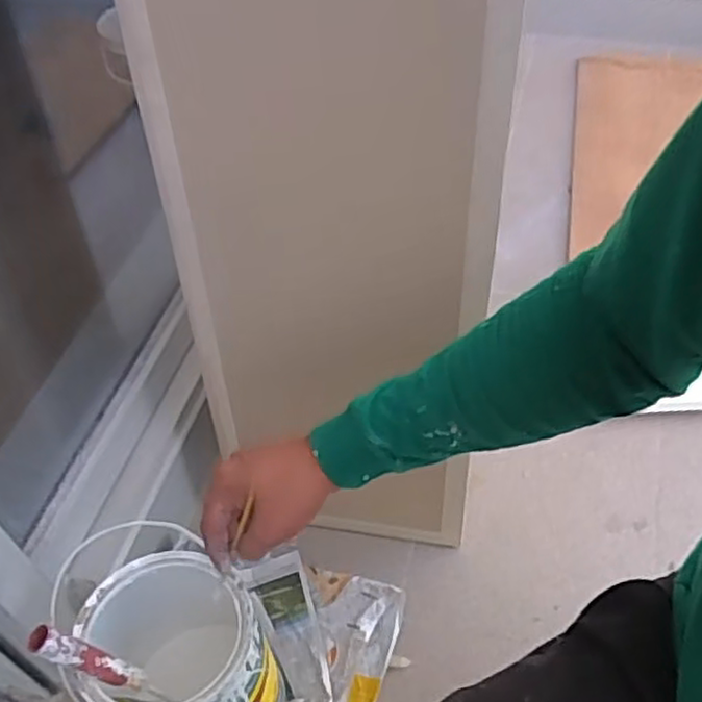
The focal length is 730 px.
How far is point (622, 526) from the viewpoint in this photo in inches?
36.19

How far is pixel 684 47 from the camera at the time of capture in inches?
67.79

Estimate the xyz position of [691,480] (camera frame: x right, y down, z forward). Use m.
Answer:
(0.451, 0.173, 0.943)

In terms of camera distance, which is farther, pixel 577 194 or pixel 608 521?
pixel 577 194

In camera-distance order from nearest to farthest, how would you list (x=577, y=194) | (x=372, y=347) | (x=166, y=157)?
1. (x=166, y=157)
2. (x=372, y=347)
3. (x=577, y=194)

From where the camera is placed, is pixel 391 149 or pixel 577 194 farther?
pixel 577 194

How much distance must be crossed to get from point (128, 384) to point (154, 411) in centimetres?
4.3

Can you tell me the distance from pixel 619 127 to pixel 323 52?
0.997m

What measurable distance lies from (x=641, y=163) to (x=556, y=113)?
299mm

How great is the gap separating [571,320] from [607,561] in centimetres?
52.8

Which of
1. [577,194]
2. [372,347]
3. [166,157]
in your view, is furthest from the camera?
[577,194]

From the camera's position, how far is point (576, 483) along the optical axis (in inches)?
38.14

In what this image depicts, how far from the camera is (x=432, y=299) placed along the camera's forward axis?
848 mm

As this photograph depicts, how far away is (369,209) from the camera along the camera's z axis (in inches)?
30.95

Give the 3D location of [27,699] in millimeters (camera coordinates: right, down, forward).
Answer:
(-376, 406, 821)

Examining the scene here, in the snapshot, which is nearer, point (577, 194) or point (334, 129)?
point (334, 129)

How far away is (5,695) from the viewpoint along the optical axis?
2.616ft

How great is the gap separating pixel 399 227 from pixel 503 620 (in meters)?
0.471

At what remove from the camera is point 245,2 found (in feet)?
2.032

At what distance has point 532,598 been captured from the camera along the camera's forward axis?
33.77 inches

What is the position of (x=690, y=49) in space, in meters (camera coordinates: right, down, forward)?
(0.757, -0.659, 1.719)

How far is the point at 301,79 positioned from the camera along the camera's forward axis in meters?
0.681

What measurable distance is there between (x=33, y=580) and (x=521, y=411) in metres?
0.514
